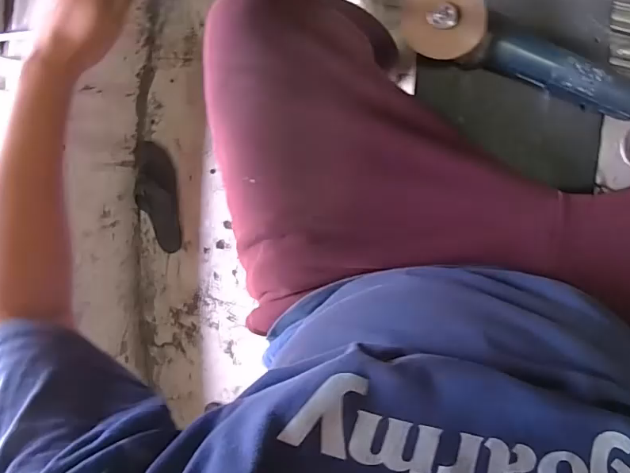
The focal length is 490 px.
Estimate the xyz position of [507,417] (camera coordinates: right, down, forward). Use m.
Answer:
(0.109, 0.110, 0.259)

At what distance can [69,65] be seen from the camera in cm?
38.6

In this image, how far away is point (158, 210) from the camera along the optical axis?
1.262 metres

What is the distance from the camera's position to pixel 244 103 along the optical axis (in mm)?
466

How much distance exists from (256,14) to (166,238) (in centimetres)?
92.6

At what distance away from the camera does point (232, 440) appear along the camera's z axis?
251mm

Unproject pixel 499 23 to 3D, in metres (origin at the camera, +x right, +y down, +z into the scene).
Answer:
(0.230, -0.268, 0.545)

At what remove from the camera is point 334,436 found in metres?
0.253

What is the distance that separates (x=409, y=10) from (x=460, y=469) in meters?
0.448

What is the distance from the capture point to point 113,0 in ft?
1.292

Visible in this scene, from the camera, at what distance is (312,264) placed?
452mm

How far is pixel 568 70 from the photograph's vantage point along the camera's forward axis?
0.469m

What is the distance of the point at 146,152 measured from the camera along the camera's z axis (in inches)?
49.11

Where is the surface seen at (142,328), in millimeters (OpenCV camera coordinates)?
(-515, 279, 1370)
